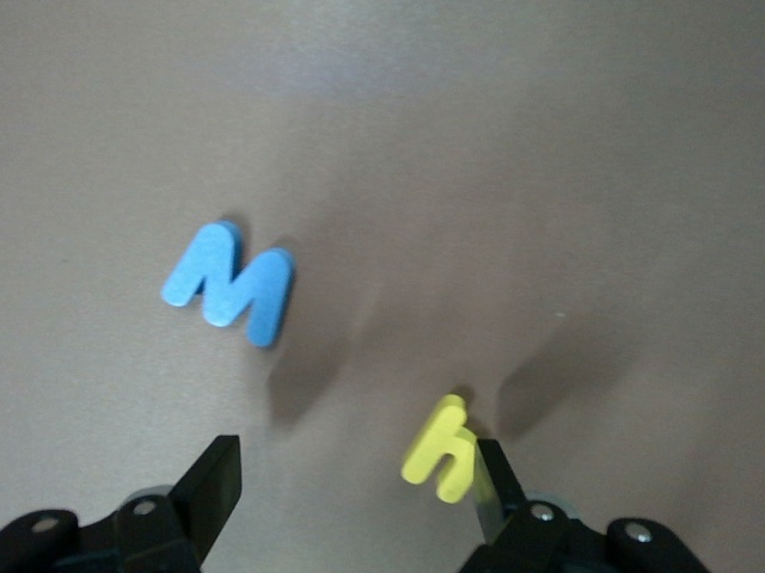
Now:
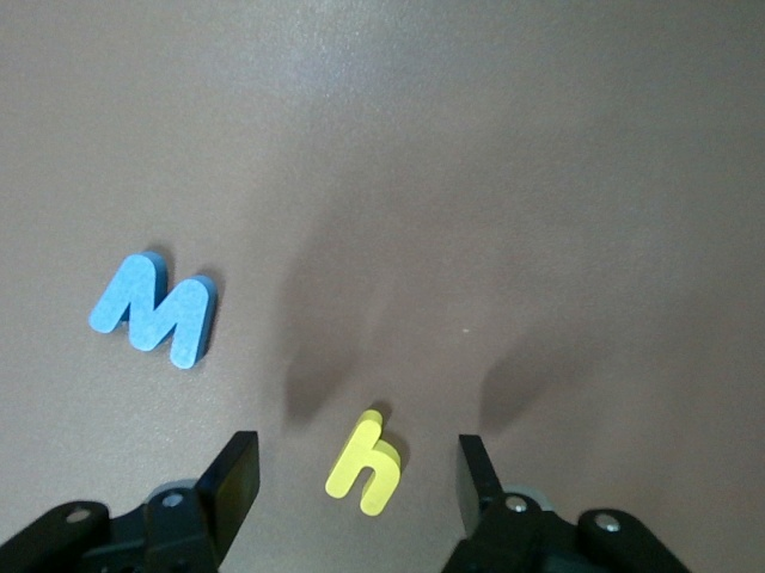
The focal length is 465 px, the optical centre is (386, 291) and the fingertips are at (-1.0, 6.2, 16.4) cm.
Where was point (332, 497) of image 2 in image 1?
[410, 482]
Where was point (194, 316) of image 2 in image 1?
[271, 291]
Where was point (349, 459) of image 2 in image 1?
[429, 444]
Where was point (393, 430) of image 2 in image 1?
[476, 416]
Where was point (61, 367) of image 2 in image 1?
[130, 340]
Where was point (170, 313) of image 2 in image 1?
[247, 287]
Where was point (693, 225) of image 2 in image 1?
out of view
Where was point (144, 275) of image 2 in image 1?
[220, 245]
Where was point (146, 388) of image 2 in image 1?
[217, 365]
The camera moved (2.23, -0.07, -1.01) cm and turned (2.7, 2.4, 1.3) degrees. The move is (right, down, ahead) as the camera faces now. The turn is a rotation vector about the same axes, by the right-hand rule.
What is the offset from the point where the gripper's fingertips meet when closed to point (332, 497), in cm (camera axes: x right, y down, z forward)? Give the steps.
Match in image 1: (410, 482)
Lens distortion: small
Corrected for the turn = (410, 482) rotated by (-2.7, -2.4, -1.3) degrees = (395, 507)
Disparity in x = 395 - 332 = 63 px
Pixels from centre = 395 - 386 = 9 px
Depth = (focal length * move right - pixels from centre * move ahead) / disparity = (465 * 2.23 - 9 * (-1.01)) / 63 = (1036.95 - (-9.09)) / 63 = 1046.04 / 63 = 16.6 cm
Right of the camera = (x - centre x) * depth / focal length = (332 - 386) * 16.6 / 465 = -1.9 cm
Down from the camera = (y - centre y) * depth / focal length = (497 - 291) * 16.6 / 465 = 7.4 cm
Offset = (right, down, depth) - fingertips = (-1.9, 7.4, 16.6) - (-1.0, 6.2, 16.4) = (-0.9, 1.2, 0.2) cm
Between the fingers? maybe
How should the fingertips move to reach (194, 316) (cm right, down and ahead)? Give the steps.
Match in image 1: (271, 291)
Lens distortion: small
Corrected for the turn = (271, 291) rotated by (-2.7, -2.4, -1.3) degrees = (250, 316)
Disparity in x = 250 - 194 = 56 px
Pixels from centre = 250 - 386 = -136 px
Depth = (focal length * move right - pixels from centre * move ahead) / disparity = (465 * 2.23 - (-136) * (-1.01)) / 56 = (1036.95 - 137.36) / 56 = 899.59 / 56 = 16.1 cm
Right of the camera = (x - centre x) * depth / focal length = (194 - 386) * 16.1 / 465 = -6.6 cm
Down from the camera = (y - centre y) * depth / focal length = (316 - 291) * 16.1 / 465 = 0.9 cm
Offset = (right, down, depth) - fingertips = (-6.6, 0.9, 16.1) - (-1.0, 6.2, 16.4) = (-5.6, -5.3, -0.3) cm
Between the fingers? no
